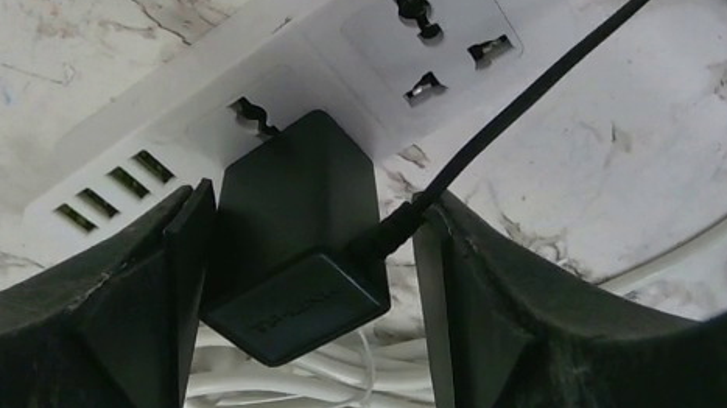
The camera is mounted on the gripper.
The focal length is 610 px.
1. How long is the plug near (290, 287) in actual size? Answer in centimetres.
About 5.4 centimeters.
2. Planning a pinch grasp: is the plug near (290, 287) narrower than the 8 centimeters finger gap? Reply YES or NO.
YES.
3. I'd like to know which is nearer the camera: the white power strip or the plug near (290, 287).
The plug.
